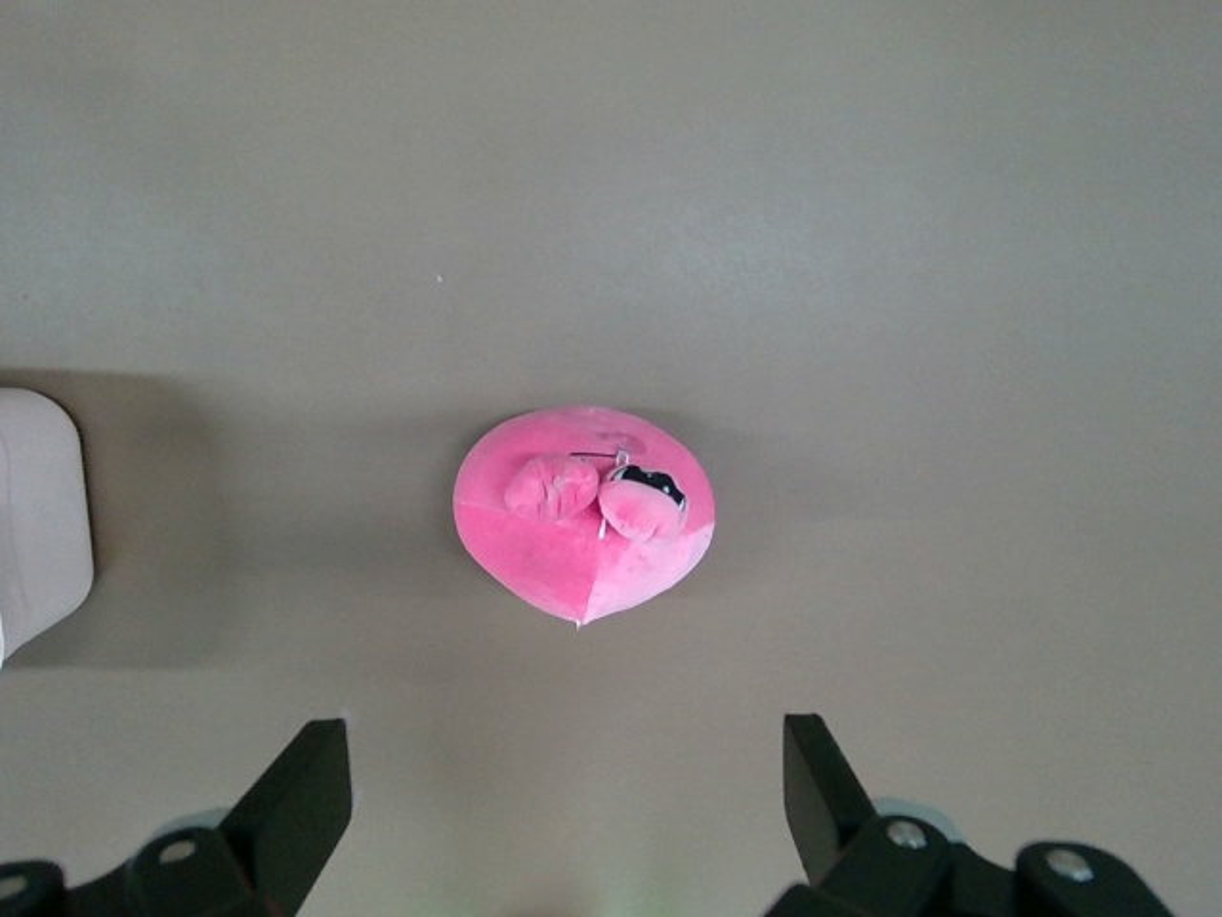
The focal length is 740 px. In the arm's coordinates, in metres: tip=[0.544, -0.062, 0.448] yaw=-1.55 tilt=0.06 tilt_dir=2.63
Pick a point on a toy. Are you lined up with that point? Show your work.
Toy: pixel (583, 505)
Going straight down, the gripper lands at: (607, 477)
Offset right in the image ~ -0.015 m
Offset up in the image ~ -0.017 m
Image right, in the arm's axes = (cos(yaw), sin(yaw)) = (cos(-1.55), sin(-1.55)) = (0.021, -1.000)
Image up, in the arm's axes = (-sin(yaw), cos(yaw)) = (1.000, 0.021)
Move = offset right * image right + offset up * image up = -0.015 * (0.021, -1.000) + (-0.017) * (1.000, 0.021) = (-0.017, 0.015) m
Goal = tip + move = (0.544, -0.062) + (-0.017, 0.015) = (0.527, -0.047) m
Length of the move = sqrt((-0.017)**2 + 0.015**2) = 0.023 m
Lined up (within 0.02 m)? 0.023 >= 0.02, so no
